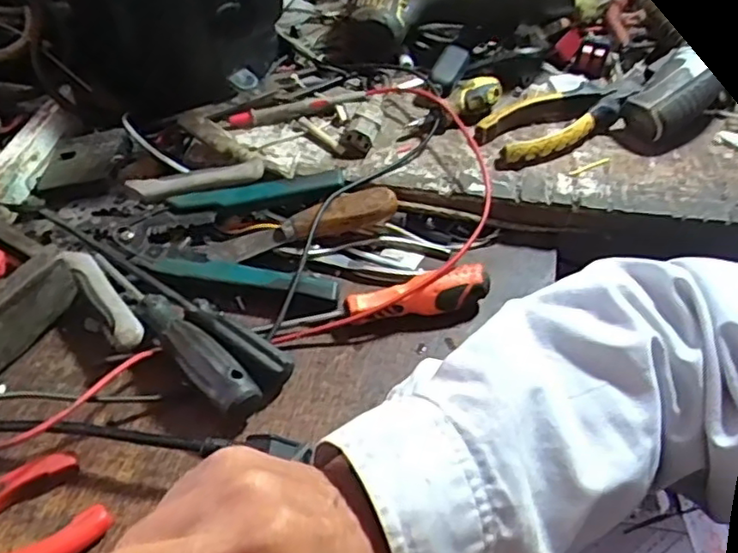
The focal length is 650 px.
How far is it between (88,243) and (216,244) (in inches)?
3.28

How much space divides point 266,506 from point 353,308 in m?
0.209

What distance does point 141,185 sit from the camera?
0.473 metres

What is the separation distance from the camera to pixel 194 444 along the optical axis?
1.094 ft

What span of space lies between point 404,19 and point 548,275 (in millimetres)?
270

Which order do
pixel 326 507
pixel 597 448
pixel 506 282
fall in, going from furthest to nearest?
pixel 506 282 → pixel 597 448 → pixel 326 507

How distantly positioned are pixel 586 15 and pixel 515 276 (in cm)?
28.6

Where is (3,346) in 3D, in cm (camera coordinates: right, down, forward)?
(-20.8, 4.0, 37.3)

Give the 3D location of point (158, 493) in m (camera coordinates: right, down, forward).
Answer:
(-0.109, 0.112, 0.339)

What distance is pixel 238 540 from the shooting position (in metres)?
0.201

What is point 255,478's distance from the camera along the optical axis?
222mm

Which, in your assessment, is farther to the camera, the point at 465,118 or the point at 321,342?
the point at 465,118

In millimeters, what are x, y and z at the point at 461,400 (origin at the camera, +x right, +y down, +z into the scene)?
(40, 54, 287)

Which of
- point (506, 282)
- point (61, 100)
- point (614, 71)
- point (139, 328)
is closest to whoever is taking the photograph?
point (139, 328)

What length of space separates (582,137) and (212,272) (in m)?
0.299

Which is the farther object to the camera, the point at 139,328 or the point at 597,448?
the point at 139,328

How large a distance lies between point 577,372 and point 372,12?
379 millimetres

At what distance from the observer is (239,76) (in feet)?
1.760

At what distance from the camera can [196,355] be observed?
1.191 ft

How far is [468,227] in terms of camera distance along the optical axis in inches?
18.91

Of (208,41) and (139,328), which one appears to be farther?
(208,41)

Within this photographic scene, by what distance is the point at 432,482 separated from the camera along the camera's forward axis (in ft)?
0.835

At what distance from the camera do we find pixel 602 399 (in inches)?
12.45
